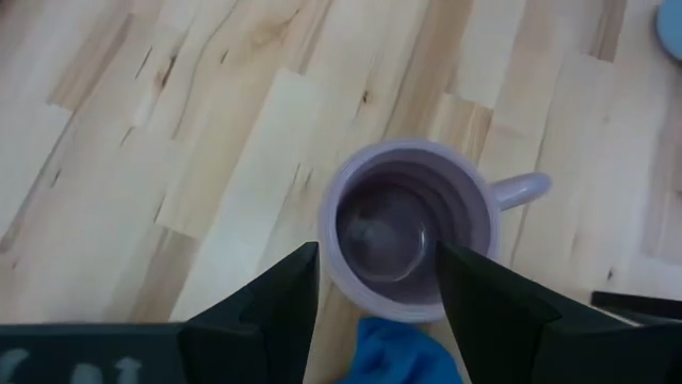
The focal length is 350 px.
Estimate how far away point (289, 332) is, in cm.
7.1
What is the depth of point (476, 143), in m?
0.28
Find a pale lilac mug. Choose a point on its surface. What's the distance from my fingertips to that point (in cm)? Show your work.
Where the fingertips would meet: pixel (376, 255), depth ≈ 11.0 cm
Pale lilac mug: pixel (370, 224), depth ≈ 24.1 cm
Forward = object depth - fingertip depth = 24.1 - 11.0 = 13.1 cm
Right of the fingertips ≈ 0.8 cm
Down from the fingertips ≈ 0.1 cm
Total distance = sqrt(forward^2 + right^2 + down^2) = sqrt(13.1^2 + 0.8^2 + 0.1^2) = 13.1 cm
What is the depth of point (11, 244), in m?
0.24
